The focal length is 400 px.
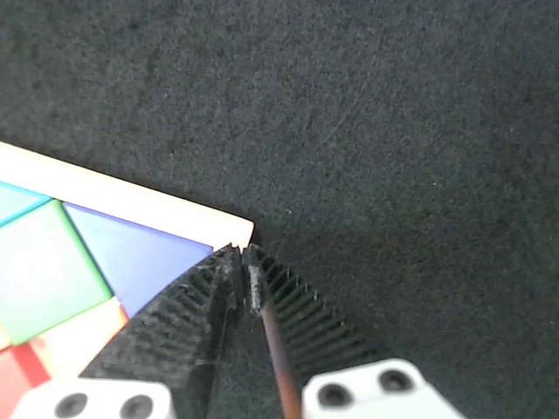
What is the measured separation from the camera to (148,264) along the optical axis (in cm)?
13.0

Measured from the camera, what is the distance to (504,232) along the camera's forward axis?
5.38 inches

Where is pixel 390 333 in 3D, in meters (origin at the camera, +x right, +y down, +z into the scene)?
(0.041, 0.046, 0.140)

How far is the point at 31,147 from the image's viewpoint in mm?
133

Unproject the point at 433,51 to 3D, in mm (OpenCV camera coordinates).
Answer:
(52, -50, 130)

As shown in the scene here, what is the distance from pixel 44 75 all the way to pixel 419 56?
12.3cm

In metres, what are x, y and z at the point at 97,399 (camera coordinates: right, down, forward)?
(-0.032, 0.035, 0.071)

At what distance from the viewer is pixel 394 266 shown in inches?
5.43

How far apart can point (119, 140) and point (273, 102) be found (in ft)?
0.174

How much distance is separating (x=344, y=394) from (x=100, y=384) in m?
0.046

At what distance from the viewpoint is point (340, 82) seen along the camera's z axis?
0.131 metres

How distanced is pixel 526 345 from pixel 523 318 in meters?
0.010

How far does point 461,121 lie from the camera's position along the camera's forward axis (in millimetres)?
133

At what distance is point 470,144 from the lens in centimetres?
13.4

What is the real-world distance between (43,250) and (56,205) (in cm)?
1.5

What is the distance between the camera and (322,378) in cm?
7.7

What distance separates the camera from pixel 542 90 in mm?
132

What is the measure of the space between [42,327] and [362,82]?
0.430 feet
